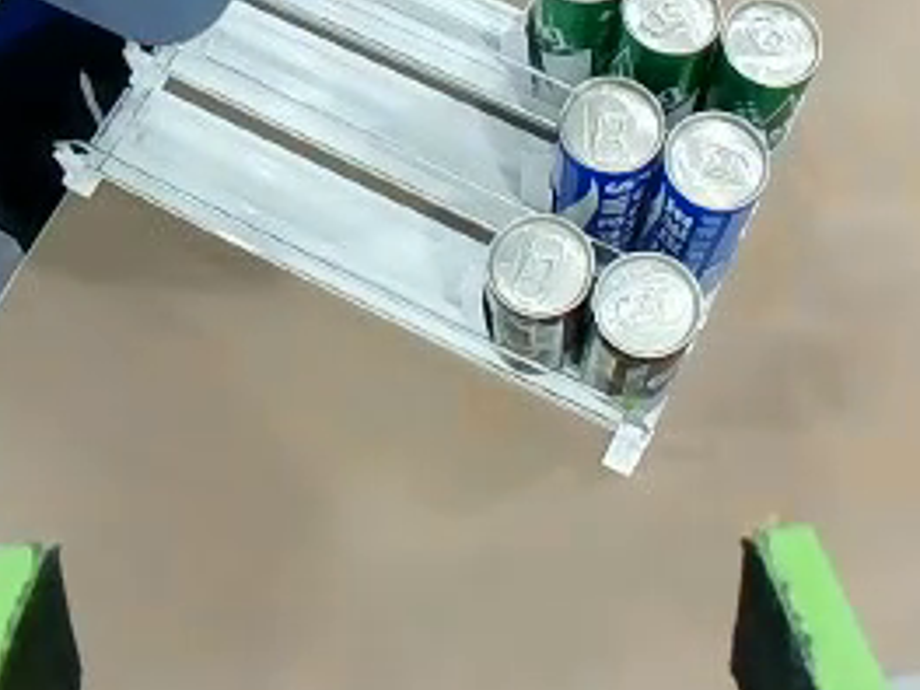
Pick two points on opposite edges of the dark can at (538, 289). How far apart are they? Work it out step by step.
Physical size ≈ 4.6 cm
Endpoints: (488, 280), (584, 299)
Size in pixels = √((584 - 488)² + (299 - 280)²) = 98 px
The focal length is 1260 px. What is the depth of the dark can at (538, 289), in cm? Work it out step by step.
Distance from the camera = focal length × physical size / size in pixels = 1260 × 4.6 / 98 = 59.1 cm
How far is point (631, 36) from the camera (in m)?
0.62
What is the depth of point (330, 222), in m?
0.73
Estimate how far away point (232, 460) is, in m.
0.69
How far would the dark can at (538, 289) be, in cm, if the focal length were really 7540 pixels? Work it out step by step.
Distance from the camera = focal length × physical size / size in pixels = 7540 × 4.6 / 98 = 353.9 cm
